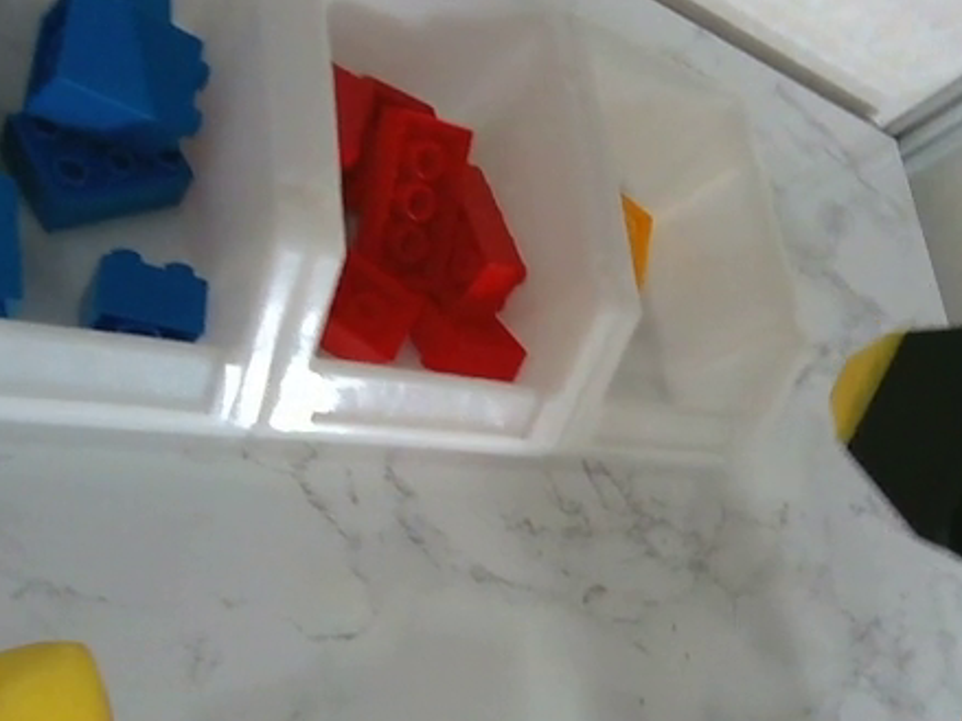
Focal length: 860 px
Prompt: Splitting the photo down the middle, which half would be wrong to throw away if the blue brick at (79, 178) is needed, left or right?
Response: left

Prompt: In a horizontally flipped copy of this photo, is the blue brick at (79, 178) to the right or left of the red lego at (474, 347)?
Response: right

